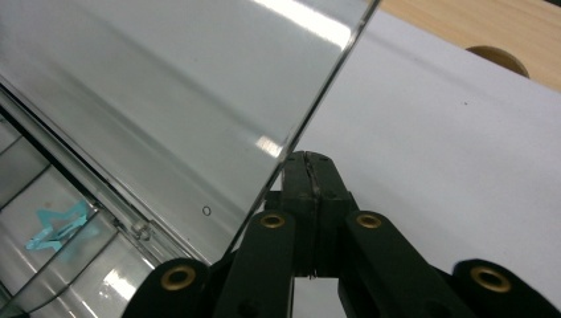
1. does the spot at pixel [234, 16] exceed 10 cm in distance from the camera
Yes or no?
Yes
2. does the spot at pixel [37, 270] exceed 10 cm in distance from the camera
Yes or no?
Yes
3. does the spot at pixel [348, 138] exceed 7.8 cm in distance from the camera
Yes or no?
Yes
4. does the spot at pixel [469, 114] exceed 9 cm in distance from the camera
Yes or no?
Yes
5. does the spot at pixel [93, 212] exceed 21 cm in distance from the camera
Yes or no?
No
6. does the spot at pixel [335, 302] exceed 9 cm in distance from the camera
Yes or no?
Yes
7. Estimate the camera's range to the spot at pixel [15, 36].
About 19.5 cm
